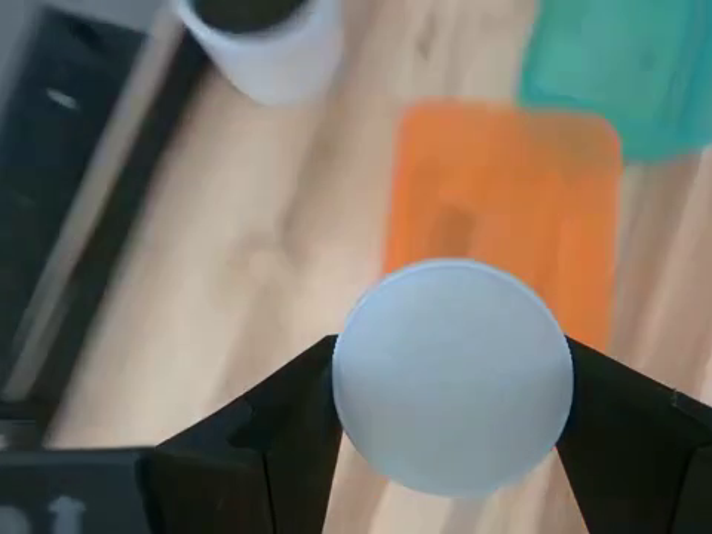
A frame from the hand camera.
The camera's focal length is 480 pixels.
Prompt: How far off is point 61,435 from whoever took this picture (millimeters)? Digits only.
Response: 351

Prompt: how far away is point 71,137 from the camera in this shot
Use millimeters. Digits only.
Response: 363

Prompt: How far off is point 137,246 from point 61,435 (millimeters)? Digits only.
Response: 142

